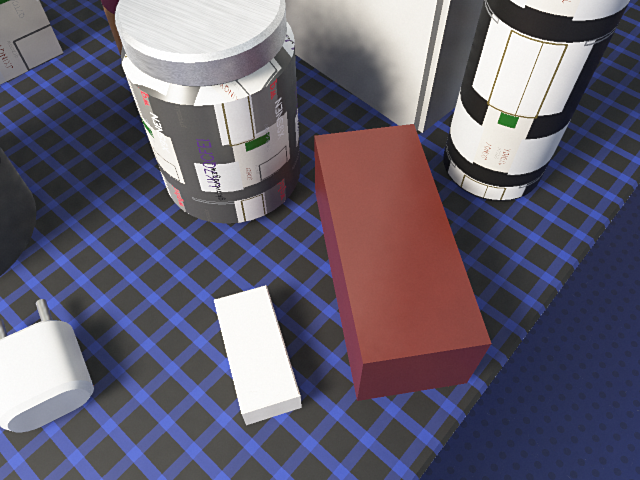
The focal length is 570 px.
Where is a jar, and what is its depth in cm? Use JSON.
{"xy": [216, 101], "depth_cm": 21.8}
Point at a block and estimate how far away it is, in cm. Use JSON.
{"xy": [395, 265], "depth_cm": 22.7}
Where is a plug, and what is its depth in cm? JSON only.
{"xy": [41, 373], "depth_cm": 22.2}
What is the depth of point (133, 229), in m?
0.289
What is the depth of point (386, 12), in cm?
28.2
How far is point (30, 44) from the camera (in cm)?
34.6
